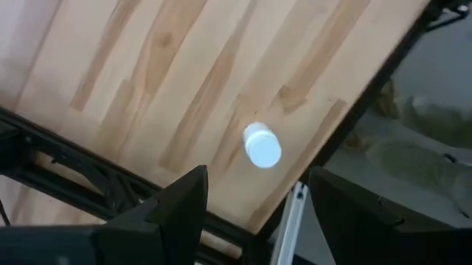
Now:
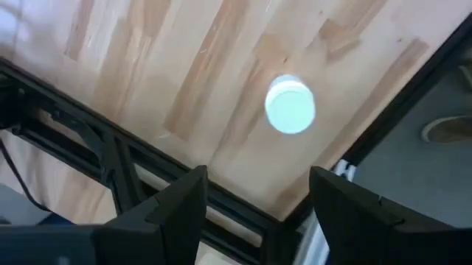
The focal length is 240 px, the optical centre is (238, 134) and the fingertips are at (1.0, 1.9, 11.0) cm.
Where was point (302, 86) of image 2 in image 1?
[269, 131]
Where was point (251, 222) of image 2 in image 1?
[232, 237]
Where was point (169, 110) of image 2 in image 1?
[163, 150]
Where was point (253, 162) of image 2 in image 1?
[232, 189]
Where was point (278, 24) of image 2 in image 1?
[250, 88]
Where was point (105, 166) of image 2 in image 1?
[116, 200]
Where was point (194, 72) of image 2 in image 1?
[185, 121]
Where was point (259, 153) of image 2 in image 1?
[236, 181]
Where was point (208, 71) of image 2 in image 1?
[196, 120]
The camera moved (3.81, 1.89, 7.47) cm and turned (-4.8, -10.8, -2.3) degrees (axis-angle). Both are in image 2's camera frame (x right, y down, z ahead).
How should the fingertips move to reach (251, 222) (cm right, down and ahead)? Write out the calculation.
Match in image 1: (232, 237)
Lens distortion: small
Corrected for the turn = (232, 237) rotated by (4.8, 10.8, 2.3) degrees = (273, 216)
Disparity in x = 273 - 251 = 22 px
Pixels from centre = 273 - 238 = 35 px
Depth = (focal length * move right - pixels from centre * move ahead) / disparity = (240 * 3.81 - 35 * 7.47) / 22 = (914.4 - 261.45) / 22 = 652.95 / 22 = 29.7 cm
Right of the camera = (x - centre x) * depth / focal length = (251 - 238) * 29.7 / 240 = 1.6 cm
Down from the camera = (y - centre y) * depth / focal length = (222 - 134) * 29.7 / 240 = 10.9 cm
Offset = (right, down, depth) - fingertips = (1.6, 10.9, 29.7) - (1.0, 1.9, 11.0) = (0.6, 9.0, 18.7) cm
Between the fingers? no
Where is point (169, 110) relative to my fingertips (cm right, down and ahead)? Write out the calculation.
Match in image 1: (163, 150)
Lens distortion: small
Corrected for the turn = (163, 150) rotated by (4.8, 10.8, 2.3) degrees = (210, 128)
Disparity in x = 210 - 169 = 41 px
Pixels from centre = 210 - 238 = -28 px
Depth = (focal length * move right - pixels from centre * move ahead) / disparity = (240 * 3.81 - (-28) * 7.47) / 41 = (914.4 - (-209.16)) / 41 = 1123.56 / 41 = 27.4 cm
Right of the camera = (x - centre x) * depth / focal length = (169 - 238) * 27.4 / 240 = -7.9 cm
Down from the camera = (y - centre y) * depth / focal length = (110 - 134) * 27.4 / 240 = -2.7 cm
Offset = (right, down, depth) - fingertips = (-7.9, -2.7, 27.4) - (1.0, 1.9, 11.0) = (-8.9, -4.6, 16.4) cm
Between the fingers? no
